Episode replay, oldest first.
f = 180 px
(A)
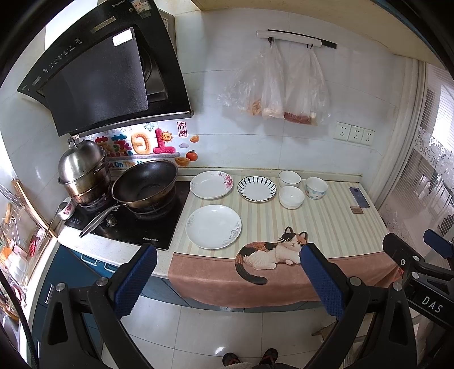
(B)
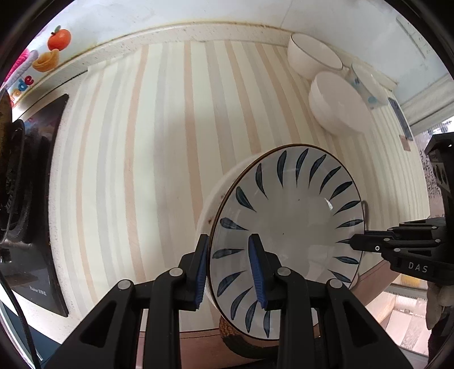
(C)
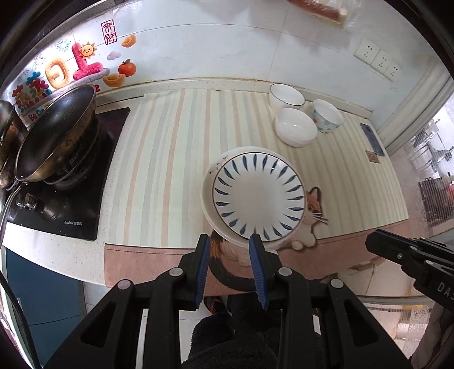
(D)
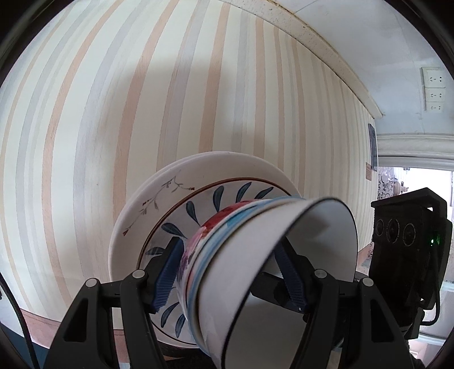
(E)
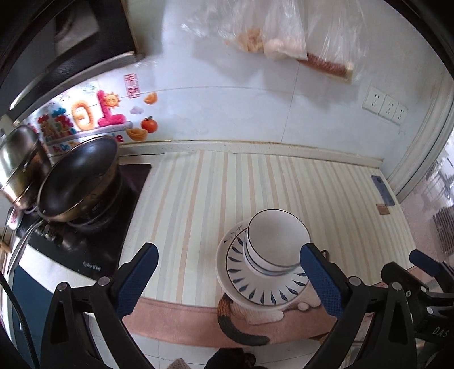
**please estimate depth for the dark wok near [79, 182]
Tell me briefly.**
Estimated at 0.395 m.

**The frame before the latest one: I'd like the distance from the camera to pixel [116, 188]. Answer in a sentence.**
It's roughly 0.128 m from the lens.

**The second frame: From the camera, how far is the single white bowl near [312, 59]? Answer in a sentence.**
Its depth is about 0.202 m.

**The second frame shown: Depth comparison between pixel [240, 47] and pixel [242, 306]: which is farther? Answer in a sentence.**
It's pixel [240, 47].

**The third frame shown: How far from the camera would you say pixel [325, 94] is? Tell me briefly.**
0.501 m from the camera.

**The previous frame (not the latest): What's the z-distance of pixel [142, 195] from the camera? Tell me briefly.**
0.103 m, roughly.

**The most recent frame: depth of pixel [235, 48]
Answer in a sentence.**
The camera is 0.319 m from pixel [235, 48].

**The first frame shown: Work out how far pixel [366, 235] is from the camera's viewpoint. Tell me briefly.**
About 0.567 m.

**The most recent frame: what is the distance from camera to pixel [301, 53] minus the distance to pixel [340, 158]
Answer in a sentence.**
That's about -0.343 m.

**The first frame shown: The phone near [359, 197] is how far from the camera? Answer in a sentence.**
Its depth is about 0.745 m.

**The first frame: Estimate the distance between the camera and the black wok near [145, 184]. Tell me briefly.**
0.753 m or so.

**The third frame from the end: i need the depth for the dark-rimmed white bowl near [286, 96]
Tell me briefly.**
Roughly 0.469 m from the viewpoint.

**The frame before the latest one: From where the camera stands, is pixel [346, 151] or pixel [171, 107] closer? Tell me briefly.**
Pixel [171, 107], I think.

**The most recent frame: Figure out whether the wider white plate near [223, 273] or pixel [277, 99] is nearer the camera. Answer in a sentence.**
The wider white plate near [223, 273] is the nearer one.

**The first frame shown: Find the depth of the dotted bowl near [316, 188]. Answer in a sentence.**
The depth is 0.769 m.

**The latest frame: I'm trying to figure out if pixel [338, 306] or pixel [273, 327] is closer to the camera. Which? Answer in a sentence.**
It looks like pixel [338, 306] is nearer.

